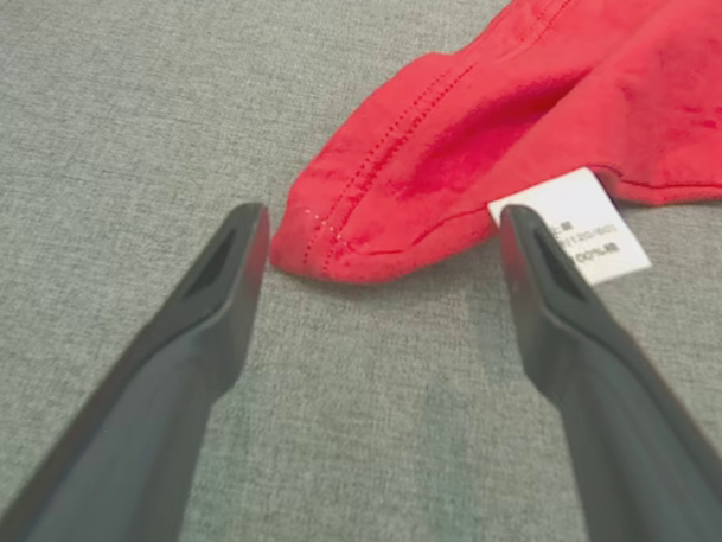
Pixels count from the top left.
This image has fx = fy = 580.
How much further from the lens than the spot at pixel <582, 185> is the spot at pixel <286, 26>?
0.077 metres.
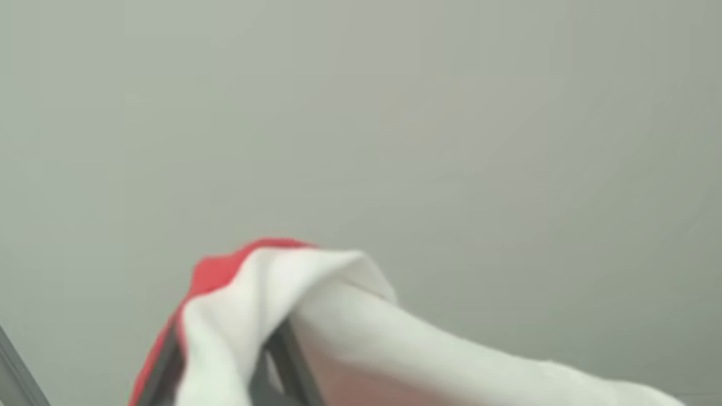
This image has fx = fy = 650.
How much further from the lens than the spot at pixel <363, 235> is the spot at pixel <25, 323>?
0.094 metres.
